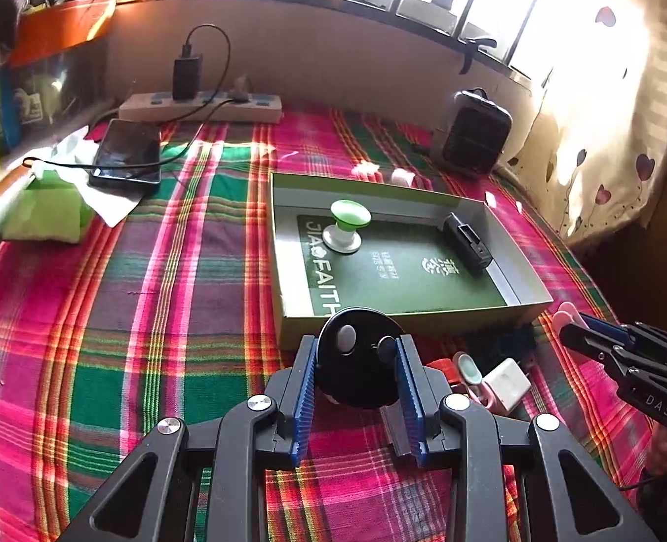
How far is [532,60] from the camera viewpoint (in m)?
0.467

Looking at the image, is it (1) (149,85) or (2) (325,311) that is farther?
(1) (149,85)

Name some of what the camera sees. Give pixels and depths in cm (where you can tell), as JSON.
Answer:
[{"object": "green tissue pack", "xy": [49, 212]}, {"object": "phone", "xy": [126, 153], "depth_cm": 24.8}, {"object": "black round disc", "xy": [360, 360], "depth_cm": 11.4}, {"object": "green-topped knob", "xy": [345, 224], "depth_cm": 23.6}]

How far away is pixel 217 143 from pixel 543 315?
42.7 cm

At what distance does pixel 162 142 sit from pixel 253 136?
4.82 inches

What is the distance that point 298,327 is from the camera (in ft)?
0.532

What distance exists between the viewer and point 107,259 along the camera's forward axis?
0.189m

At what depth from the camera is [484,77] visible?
0.494 m

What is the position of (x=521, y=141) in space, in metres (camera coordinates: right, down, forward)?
(0.429, -0.299, 0.557)

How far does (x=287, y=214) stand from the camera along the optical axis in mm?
267

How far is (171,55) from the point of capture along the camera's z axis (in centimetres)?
38.8

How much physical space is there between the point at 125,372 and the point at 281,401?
12.8 cm

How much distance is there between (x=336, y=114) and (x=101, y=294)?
0.485 m

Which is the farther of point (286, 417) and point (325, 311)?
point (325, 311)

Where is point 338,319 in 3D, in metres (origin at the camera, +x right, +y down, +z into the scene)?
(0.002, 0.018, 0.116)

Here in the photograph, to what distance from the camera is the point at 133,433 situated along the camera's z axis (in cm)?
12.1

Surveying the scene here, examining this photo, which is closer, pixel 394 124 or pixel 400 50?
pixel 400 50

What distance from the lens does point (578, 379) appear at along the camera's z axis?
0.702 feet
